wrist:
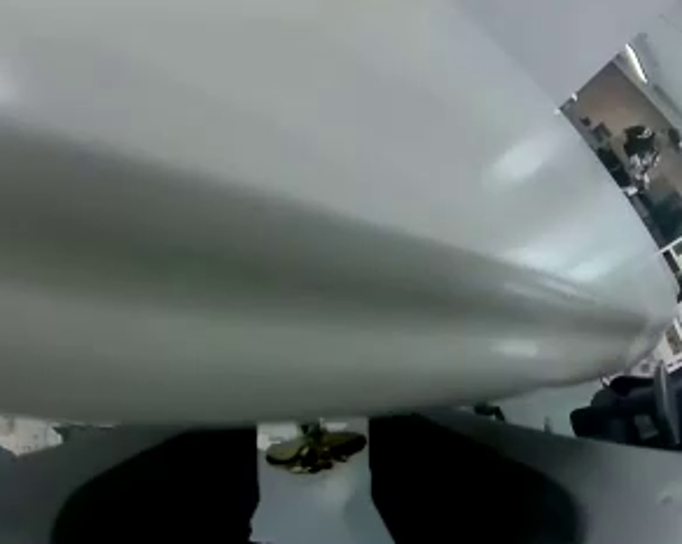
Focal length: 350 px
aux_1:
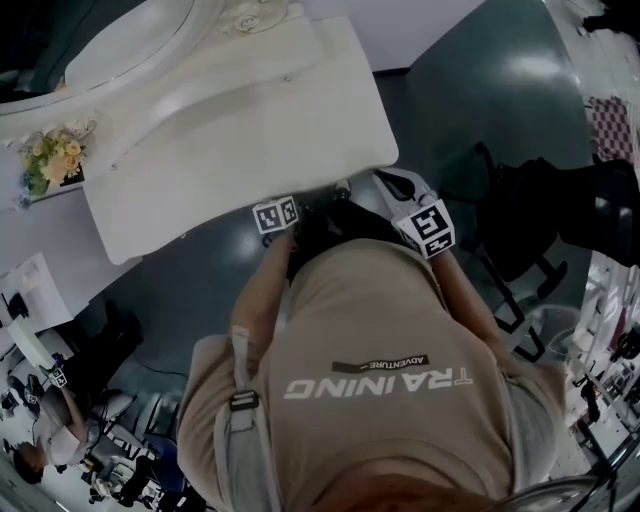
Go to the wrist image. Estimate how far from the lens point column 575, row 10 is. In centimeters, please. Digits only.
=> 45.6
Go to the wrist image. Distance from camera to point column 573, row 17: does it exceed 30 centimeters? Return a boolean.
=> True
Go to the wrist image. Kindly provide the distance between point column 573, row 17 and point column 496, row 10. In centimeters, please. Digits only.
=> 17.6
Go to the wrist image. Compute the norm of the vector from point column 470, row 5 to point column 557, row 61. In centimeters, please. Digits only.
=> 26.1
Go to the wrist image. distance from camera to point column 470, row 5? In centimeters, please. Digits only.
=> 42.5
